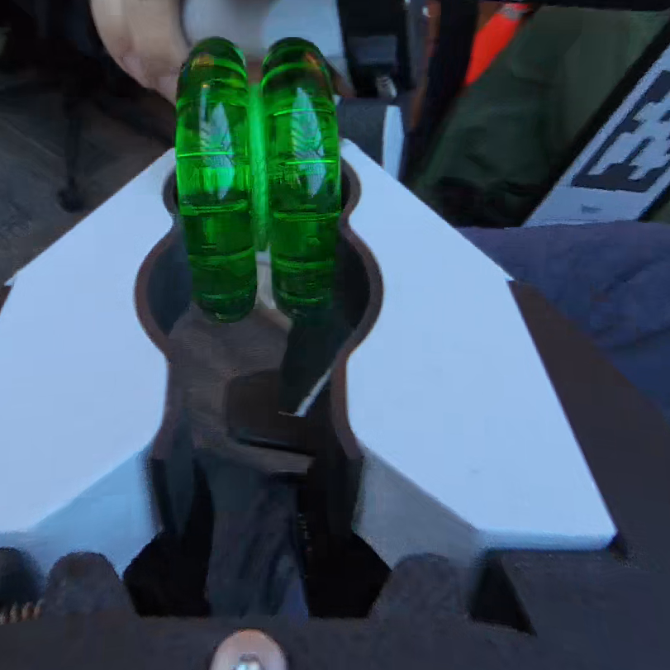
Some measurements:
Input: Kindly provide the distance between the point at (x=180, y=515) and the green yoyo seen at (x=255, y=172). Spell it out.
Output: Six centimetres.
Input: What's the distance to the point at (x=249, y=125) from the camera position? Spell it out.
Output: Eleven centimetres.
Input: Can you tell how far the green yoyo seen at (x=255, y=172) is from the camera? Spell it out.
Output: Eleven centimetres.
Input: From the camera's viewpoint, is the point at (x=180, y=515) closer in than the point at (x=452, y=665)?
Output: No.
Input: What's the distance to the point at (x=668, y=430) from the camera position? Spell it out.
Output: Eight centimetres.
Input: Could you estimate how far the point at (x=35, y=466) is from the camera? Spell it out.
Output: Seven centimetres.
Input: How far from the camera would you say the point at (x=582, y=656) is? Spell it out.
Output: Six centimetres.
